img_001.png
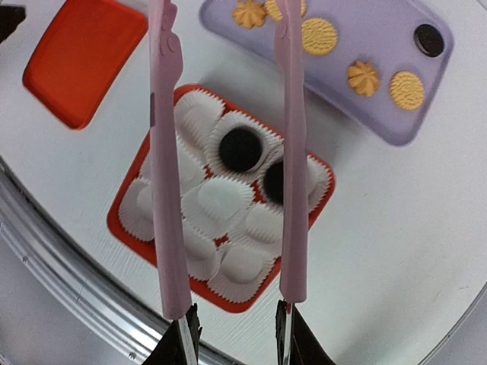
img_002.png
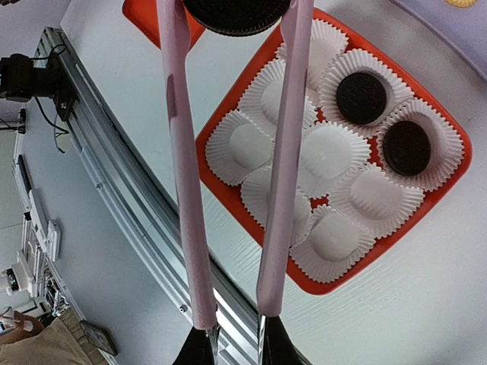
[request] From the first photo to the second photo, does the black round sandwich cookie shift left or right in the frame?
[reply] Right
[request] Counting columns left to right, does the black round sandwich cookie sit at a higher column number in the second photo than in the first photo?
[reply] Yes
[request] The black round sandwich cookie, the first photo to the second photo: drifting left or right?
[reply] Right
